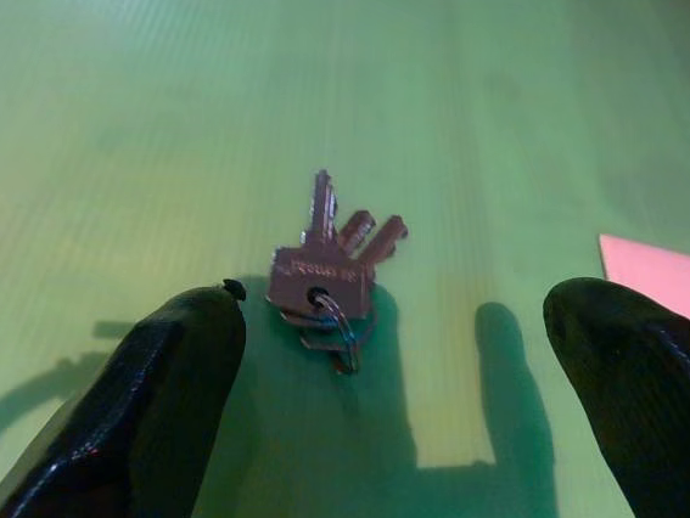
Q: Order the point at x=87, y=130 and the point at x=94, y=401 by distance to the camera: which is closest?
A: the point at x=94, y=401
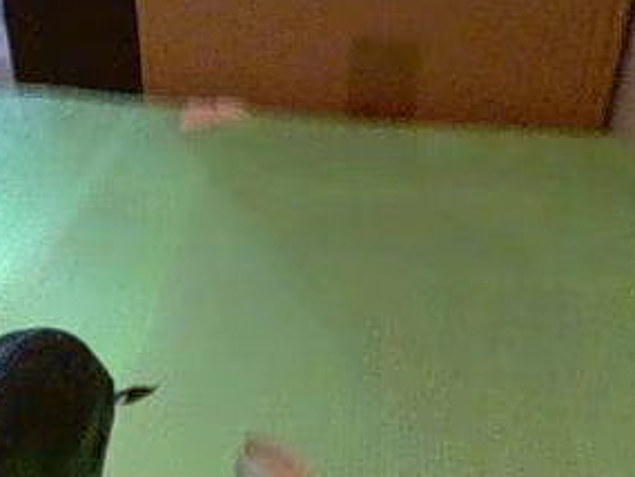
Q: Order the point at x=243, y=409 and the point at x=103, y=288 by distance to the camera: which is closest?
A: the point at x=243, y=409
